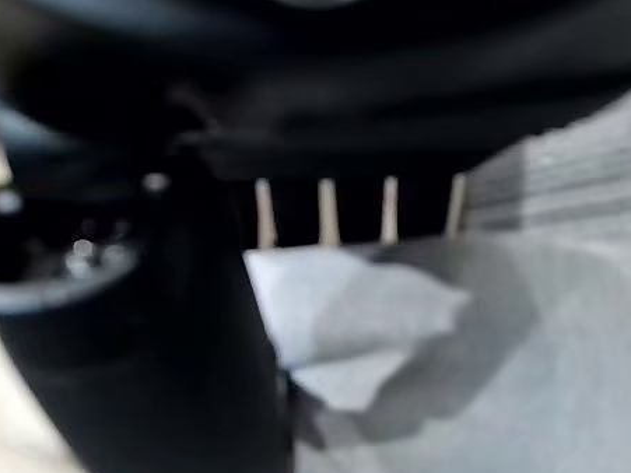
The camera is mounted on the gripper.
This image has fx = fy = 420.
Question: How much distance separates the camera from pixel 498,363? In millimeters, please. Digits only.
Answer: 105

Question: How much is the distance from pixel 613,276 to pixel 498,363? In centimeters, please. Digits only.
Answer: 3.7

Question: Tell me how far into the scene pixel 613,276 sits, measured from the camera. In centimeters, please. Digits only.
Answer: 10.2

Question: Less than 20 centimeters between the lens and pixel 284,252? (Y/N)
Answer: Y

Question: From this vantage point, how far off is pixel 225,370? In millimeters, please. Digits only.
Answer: 67

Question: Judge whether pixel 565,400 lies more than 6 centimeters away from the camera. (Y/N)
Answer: Y

